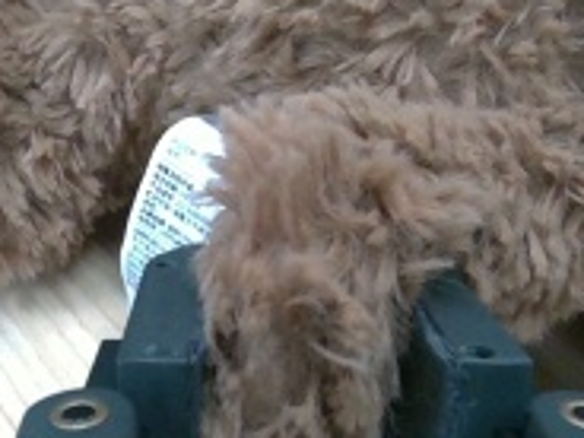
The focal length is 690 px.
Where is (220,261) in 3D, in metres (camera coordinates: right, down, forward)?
(-0.008, 0.005, 0.079)

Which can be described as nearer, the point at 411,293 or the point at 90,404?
the point at 90,404

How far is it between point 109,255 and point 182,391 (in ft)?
0.496

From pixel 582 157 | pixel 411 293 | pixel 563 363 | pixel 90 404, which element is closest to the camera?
pixel 90 404

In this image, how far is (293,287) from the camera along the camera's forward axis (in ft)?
0.258

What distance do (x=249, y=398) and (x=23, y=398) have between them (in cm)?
12.2

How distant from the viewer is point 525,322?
0.107 meters

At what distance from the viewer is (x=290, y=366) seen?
0.257ft

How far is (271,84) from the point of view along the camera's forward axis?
142 millimetres

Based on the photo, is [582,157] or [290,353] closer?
[290,353]

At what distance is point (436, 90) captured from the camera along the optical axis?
4.98 inches

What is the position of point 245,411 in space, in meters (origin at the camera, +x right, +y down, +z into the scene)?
(-0.005, 0.022, 0.077)

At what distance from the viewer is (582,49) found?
11.8 centimetres

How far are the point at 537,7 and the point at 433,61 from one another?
19 millimetres

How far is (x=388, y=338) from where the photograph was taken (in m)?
0.083

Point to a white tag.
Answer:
[176, 201]

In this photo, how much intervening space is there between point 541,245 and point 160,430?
61 millimetres

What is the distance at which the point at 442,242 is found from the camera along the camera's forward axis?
0.298 feet
